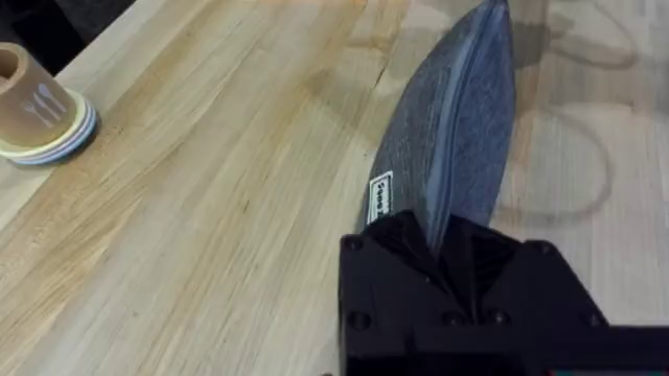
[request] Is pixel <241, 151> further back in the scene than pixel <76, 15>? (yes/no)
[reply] no
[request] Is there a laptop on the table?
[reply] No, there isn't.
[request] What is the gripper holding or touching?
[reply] The gripper is holding a dark grey fabric item that looks like a zippered pouch.
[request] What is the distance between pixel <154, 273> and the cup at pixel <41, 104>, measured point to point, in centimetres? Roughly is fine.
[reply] Going straight from pixel <154, 273> to the cup at pixel <41, 104> covers 16 centimetres.
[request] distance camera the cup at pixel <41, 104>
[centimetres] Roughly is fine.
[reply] The z-distance from the camera to the cup at pixel <41, 104> is 29 centimetres.
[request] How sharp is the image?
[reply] Somewhat soft and slightly blurry.
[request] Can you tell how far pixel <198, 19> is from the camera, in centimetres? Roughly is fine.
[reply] Measured from the camera, pixel <198, 19> is 42 centimetres away.
